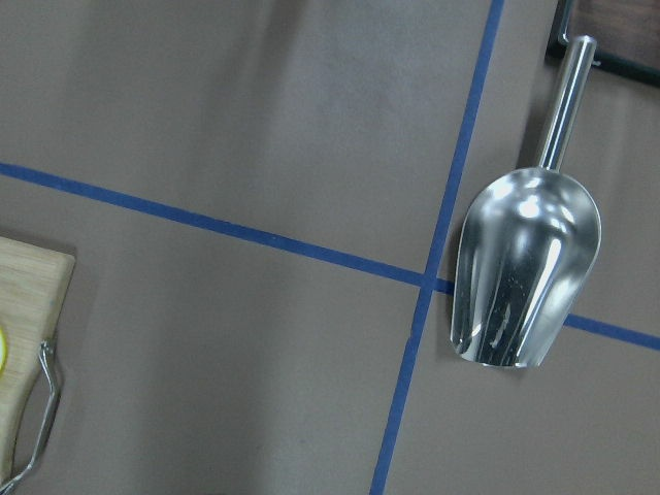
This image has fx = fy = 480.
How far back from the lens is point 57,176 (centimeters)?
~35.4 centimeters
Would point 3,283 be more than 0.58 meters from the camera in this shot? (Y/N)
N
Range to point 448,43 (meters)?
~0.376 meters
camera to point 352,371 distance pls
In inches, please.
~14.0 inches
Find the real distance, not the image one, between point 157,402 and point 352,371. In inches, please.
~5.7 inches
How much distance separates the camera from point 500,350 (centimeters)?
~34.0 centimeters
